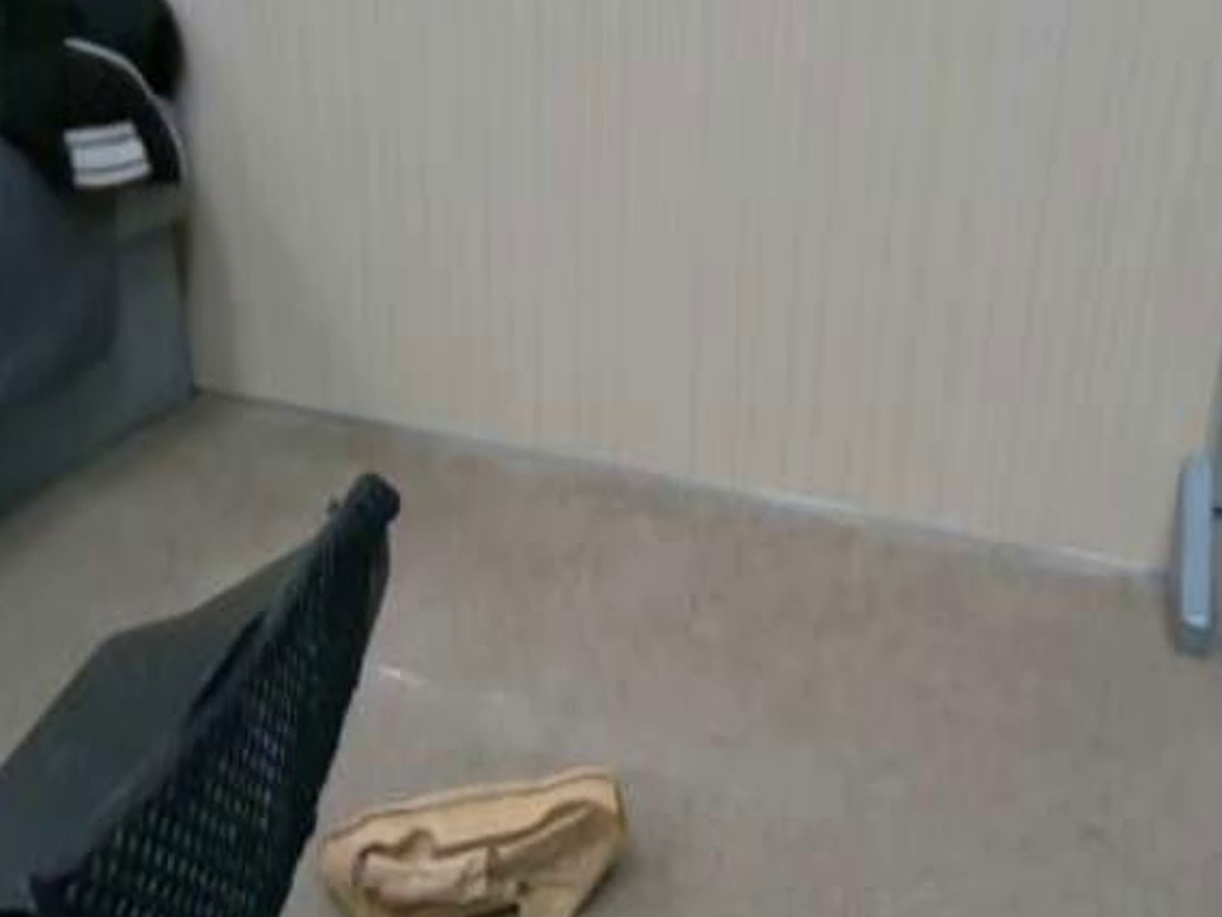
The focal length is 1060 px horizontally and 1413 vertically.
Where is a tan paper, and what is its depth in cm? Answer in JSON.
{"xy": [528, 847], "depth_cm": 66.9}
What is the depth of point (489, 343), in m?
1.226
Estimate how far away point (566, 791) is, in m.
0.718
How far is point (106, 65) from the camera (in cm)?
111.1
